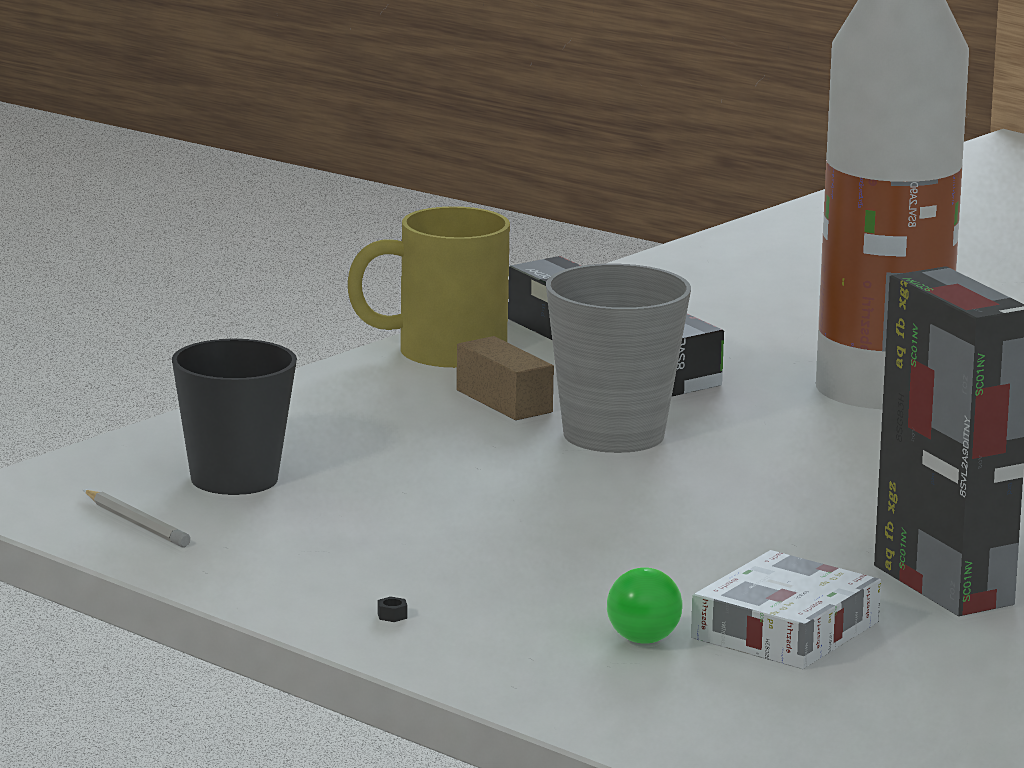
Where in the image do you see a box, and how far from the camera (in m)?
(952, 440), 2.433 m

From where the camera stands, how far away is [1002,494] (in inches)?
96.16

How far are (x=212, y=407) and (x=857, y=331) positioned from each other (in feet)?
1.470

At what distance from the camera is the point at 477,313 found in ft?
9.298

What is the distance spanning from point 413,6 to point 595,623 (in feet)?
12.289

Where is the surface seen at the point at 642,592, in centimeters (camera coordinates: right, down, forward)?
(7.3, 11.6, 238.5)

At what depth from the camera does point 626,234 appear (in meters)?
6.017

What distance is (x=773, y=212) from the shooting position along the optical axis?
10.457ft

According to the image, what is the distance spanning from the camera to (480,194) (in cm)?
613.8

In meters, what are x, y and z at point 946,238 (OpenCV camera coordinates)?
(0.281, -0.094, 2.761)

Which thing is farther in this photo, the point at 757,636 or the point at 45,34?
the point at 45,34

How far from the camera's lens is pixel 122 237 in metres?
5.961

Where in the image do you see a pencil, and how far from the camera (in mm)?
(139, 518), 2555 mm

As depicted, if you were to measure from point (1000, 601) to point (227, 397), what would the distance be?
0.483 meters

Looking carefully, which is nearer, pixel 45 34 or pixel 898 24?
pixel 898 24

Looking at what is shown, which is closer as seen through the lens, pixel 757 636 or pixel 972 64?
pixel 757 636

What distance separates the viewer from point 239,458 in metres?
2.602

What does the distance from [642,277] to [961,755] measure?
0.552 metres

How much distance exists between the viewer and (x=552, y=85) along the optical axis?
19.742 feet
